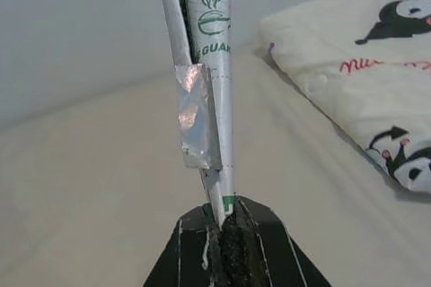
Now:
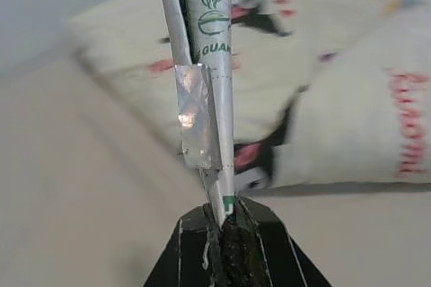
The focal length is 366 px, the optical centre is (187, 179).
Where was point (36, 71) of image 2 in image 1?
hidden
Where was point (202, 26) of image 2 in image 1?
moved
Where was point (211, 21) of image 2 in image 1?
moved
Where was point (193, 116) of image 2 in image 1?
moved
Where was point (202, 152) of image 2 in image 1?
moved
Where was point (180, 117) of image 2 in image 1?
moved
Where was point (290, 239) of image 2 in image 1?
on the gripper
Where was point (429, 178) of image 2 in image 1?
out of view
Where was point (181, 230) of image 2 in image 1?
on the gripper
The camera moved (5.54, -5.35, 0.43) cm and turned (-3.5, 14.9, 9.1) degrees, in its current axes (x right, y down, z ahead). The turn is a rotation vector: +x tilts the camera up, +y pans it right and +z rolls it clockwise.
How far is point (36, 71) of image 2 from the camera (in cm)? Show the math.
Same point in image 1: hidden, so can't triangulate
Estimated depth: about 80.8 cm
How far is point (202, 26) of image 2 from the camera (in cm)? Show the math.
Same point in image 1: it moved, so can't triangulate
Estimated depth: about 10.8 cm
